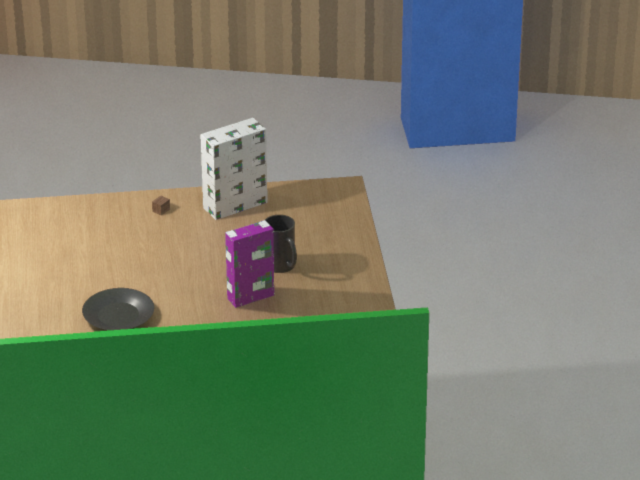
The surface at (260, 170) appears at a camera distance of 5.48 m.
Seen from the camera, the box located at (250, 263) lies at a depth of 5.14 m.
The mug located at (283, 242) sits 5.25 m from the camera.
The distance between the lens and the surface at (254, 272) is 5.16 m.
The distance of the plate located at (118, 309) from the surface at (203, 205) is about 0.45 m.
